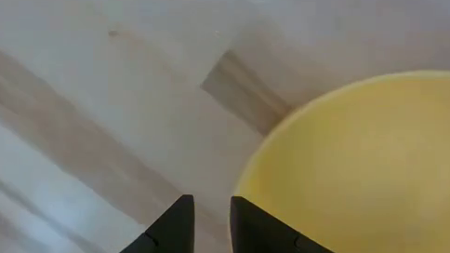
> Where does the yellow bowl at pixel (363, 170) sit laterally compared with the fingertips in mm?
My estimate is 74 millimeters right.
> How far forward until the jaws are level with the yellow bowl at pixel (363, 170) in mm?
35 millimeters or so.
